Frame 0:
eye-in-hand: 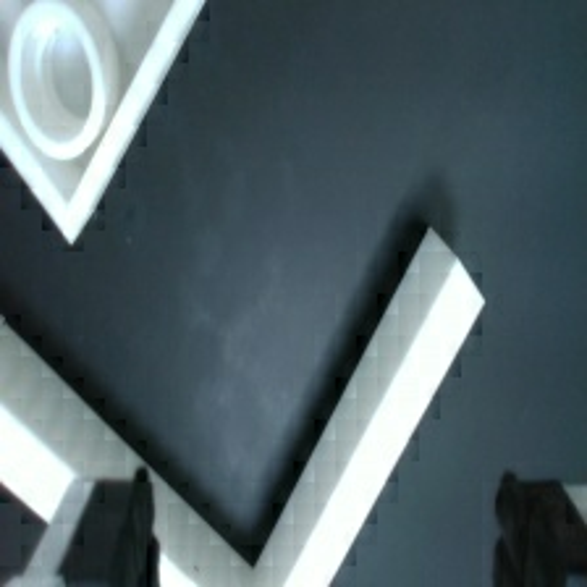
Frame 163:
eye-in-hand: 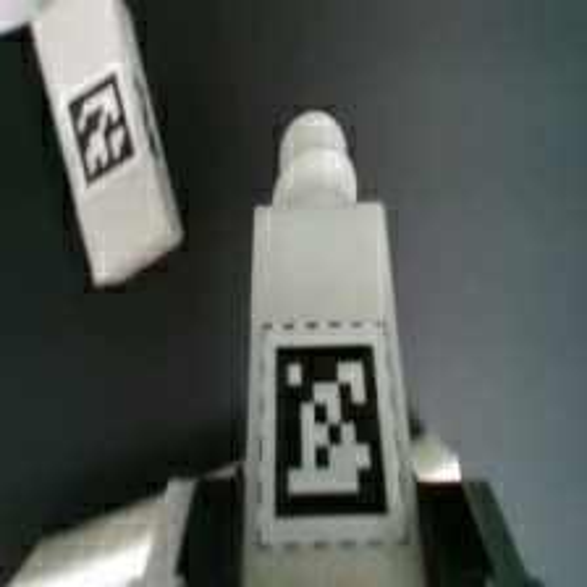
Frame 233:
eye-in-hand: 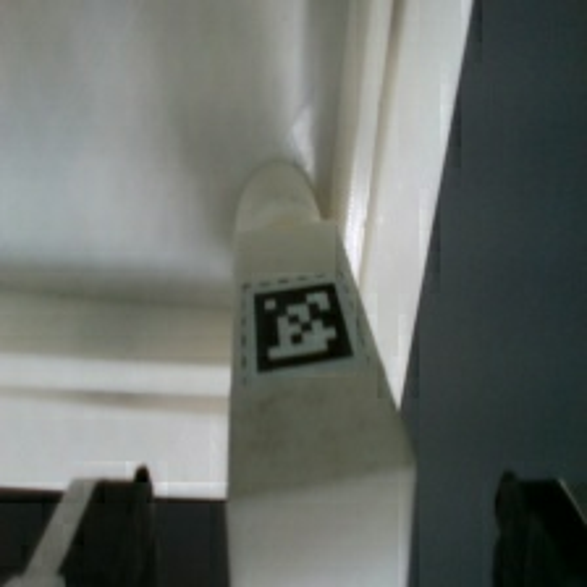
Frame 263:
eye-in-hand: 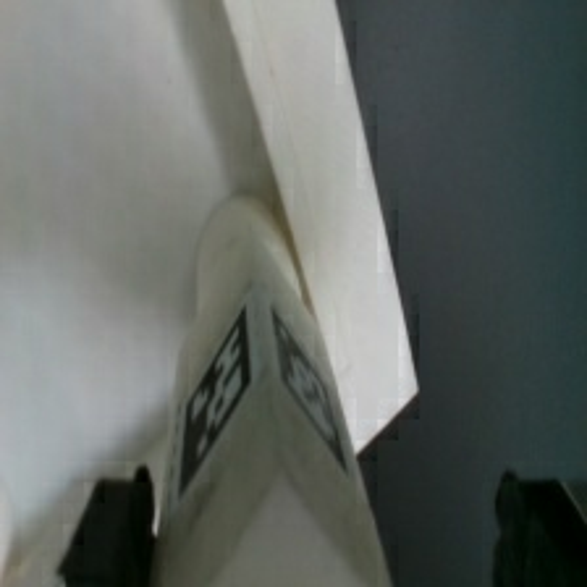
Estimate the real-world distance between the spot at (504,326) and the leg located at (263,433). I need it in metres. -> 0.158 metres
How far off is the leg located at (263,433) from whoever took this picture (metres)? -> 0.067 metres
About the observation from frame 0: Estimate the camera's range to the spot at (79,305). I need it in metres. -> 0.199 metres
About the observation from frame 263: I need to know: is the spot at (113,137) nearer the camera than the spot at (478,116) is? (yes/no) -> Yes
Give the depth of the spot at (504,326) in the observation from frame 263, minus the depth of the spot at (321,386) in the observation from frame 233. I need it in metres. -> 0.108 metres
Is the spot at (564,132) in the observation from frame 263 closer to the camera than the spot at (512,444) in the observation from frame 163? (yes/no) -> Yes
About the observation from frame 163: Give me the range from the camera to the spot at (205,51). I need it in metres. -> 0.198 metres
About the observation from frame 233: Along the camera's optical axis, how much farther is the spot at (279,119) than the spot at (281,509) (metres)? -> 0.085 metres
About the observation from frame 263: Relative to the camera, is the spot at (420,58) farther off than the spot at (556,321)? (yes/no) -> No
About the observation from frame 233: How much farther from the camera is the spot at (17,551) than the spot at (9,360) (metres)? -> 0.050 metres
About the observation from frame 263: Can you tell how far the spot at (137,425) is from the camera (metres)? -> 0.160 metres
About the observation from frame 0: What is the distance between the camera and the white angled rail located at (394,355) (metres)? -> 0.204 metres
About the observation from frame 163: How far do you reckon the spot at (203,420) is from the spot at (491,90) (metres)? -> 0.173 metres
